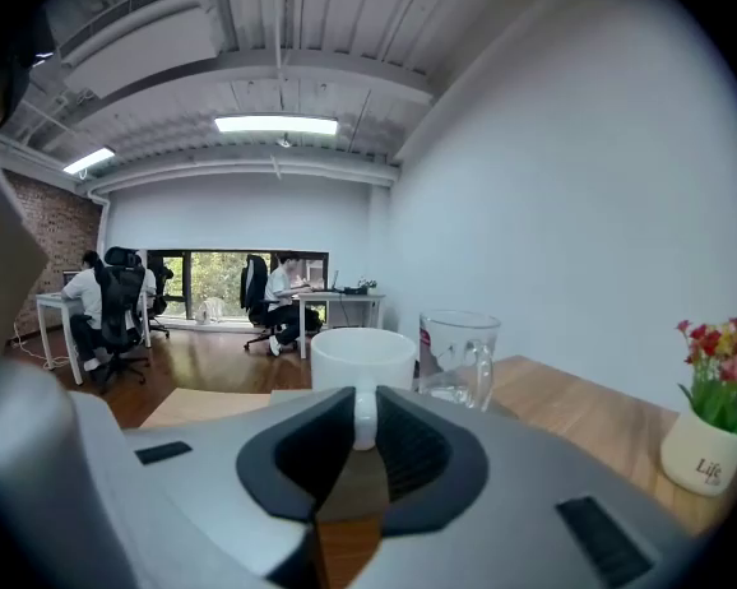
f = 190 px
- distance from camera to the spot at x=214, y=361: 70.1 in
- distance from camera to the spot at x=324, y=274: 132.7 in
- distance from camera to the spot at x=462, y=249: 55.9 in
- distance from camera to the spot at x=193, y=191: 97.9 in
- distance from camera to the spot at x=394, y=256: 104.0 in
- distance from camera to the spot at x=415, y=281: 83.6 in
